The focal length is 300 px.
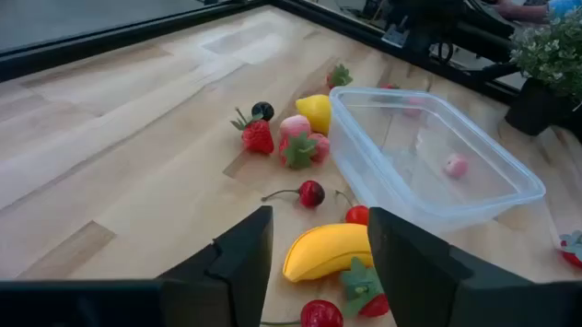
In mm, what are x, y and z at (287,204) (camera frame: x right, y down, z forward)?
(-2, 33, 238)

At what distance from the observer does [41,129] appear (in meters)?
0.24

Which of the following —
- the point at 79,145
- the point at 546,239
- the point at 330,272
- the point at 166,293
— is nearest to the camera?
the point at 166,293

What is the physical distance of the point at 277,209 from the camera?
23.2 centimetres

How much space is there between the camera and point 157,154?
0.25 m

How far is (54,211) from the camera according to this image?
197 millimetres

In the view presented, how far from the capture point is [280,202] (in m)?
0.24

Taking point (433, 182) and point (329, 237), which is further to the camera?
point (433, 182)

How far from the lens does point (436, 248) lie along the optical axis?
0.236 feet

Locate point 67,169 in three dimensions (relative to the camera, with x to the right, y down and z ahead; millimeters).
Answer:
(-165, 5, 220)

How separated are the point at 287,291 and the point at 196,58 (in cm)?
29.6

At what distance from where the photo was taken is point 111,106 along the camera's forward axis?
0.28 m

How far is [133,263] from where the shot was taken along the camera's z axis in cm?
18.2

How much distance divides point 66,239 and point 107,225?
0.02 meters

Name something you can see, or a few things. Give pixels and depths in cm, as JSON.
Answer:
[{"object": "yellow banana", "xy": [329, 249], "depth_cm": 20.1}, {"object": "lemon", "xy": [317, 111], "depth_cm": 33.5}]

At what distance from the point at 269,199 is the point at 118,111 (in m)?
0.16

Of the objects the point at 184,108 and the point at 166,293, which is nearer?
the point at 166,293

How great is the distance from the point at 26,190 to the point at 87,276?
0.08 metres
